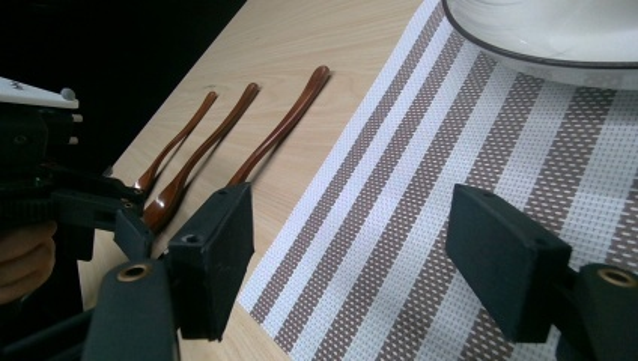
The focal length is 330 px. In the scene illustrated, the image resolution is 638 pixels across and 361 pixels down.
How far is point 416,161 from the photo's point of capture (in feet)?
0.476

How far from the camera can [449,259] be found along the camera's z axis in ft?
0.366

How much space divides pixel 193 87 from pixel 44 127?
0.325m

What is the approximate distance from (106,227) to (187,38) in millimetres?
1098

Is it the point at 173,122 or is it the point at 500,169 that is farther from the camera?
the point at 173,122

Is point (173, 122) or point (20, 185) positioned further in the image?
point (173, 122)

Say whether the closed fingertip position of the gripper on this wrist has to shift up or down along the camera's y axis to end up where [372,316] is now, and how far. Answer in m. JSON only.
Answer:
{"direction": "down", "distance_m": 0.043}

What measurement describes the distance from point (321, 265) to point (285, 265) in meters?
0.023

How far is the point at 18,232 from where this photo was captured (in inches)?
7.93

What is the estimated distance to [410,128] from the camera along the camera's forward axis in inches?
6.26

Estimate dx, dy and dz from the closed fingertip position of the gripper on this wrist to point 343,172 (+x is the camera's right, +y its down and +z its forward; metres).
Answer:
(0.004, -0.011, 0.059)

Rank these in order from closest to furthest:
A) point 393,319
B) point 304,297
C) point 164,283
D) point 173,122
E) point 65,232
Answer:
1. point 164,283
2. point 393,319
3. point 304,297
4. point 65,232
5. point 173,122

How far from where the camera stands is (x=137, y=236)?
19.3 cm

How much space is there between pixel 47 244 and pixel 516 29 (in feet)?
0.989

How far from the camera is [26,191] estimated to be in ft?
0.639

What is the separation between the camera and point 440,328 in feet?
0.333

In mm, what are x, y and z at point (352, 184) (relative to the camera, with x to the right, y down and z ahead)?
(17, 2, 162)

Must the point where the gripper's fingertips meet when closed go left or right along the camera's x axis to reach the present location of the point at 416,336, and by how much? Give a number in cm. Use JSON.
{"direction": "right", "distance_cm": 2.3}

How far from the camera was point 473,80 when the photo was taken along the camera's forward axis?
0.151 metres

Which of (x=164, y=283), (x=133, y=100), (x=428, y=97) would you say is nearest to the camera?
(x=164, y=283)

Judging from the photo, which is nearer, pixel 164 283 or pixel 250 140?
pixel 164 283

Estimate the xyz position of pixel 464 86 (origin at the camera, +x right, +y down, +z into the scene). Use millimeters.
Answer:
(68, -44, 152)

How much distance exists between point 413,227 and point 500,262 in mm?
60

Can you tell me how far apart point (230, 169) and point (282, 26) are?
0.221 metres

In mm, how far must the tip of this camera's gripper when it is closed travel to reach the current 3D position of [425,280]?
40

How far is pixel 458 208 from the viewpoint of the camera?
0.275 ft

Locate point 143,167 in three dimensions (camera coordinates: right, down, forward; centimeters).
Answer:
(-22.6, -1.6, 42.2)
